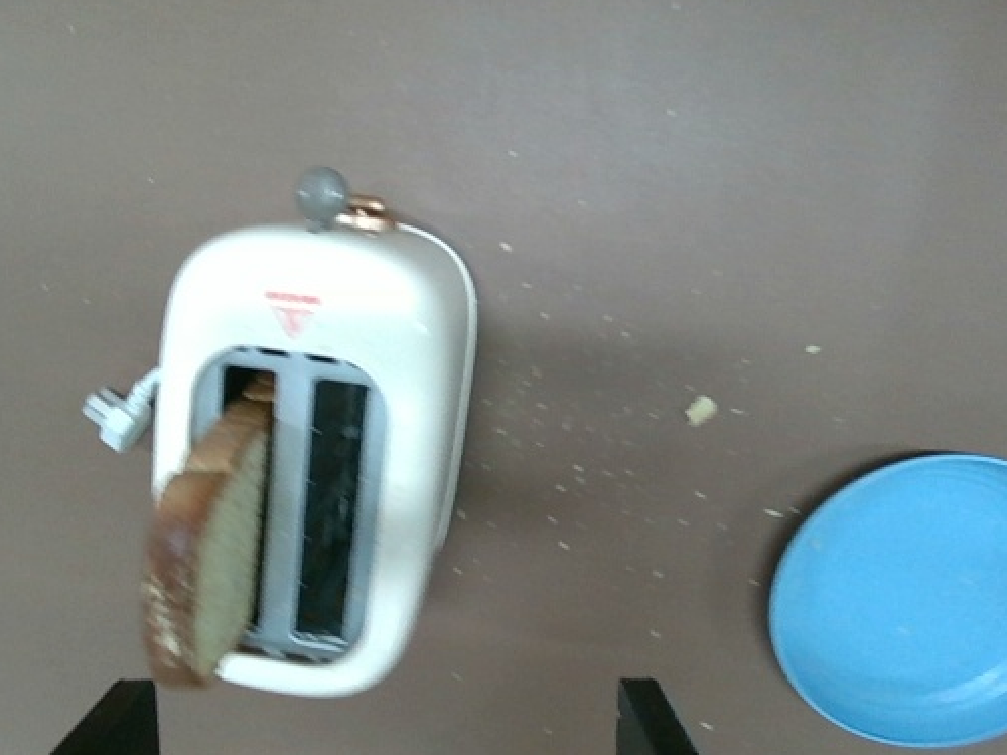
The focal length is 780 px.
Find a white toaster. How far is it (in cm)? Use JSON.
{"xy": [349, 303], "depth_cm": 32.6}
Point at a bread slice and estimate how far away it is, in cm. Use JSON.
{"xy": [206, 528], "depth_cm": 29.1}
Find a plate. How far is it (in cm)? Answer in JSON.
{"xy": [923, 613], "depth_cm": 49.6}
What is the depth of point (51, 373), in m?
0.52
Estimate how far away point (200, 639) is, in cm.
30.4
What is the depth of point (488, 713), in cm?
54.8
